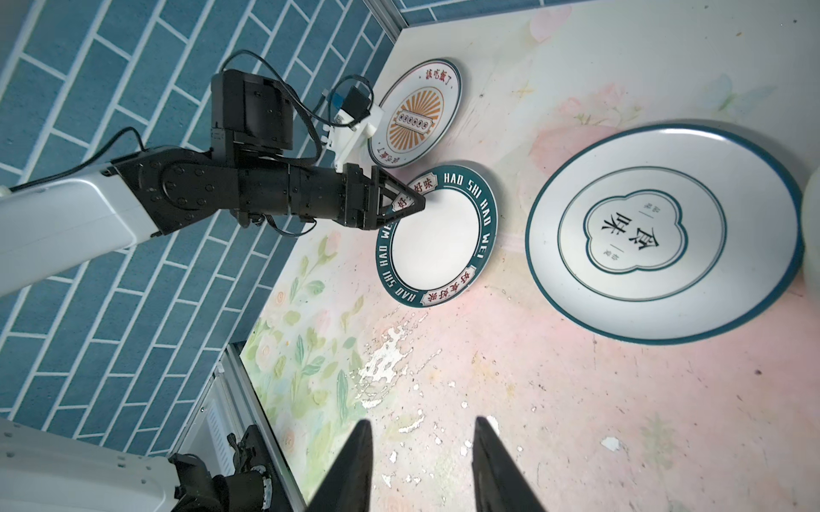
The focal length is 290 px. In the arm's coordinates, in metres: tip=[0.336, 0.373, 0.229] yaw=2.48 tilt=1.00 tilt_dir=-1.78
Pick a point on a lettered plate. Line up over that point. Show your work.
Lettered plate: pixel (434, 249)
Spot straight below the gripper: (549, 407)
Offset right in the picture ≈ -0.111 m
Offset up in the picture ≈ 0.173 m
Picture right, in the arm's axes = (cos(yaw), sin(yaw)) = (cos(2.48), sin(2.48)) = (-0.789, 0.614)
Picture up, in the arm's axes = (-sin(yaw), cos(yaw)) = (-0.614, -0.789)
Move = offset right × picture right + offset up × picture up = -0.111 × (-0.789, 0.614) + 0.173 × (-0.614, -0.789) = (-0.019, -0.205) m
Target = tip + move = (0.336, 0.373) + (-0.019, -0.205) = (0.317, 0.168) m
Distance to move = √((-0.019)² + (-0.205)²) = 0.206 m
Lined up before moving (within 0.02 m)? 0.206 ≥ 0.02, so no
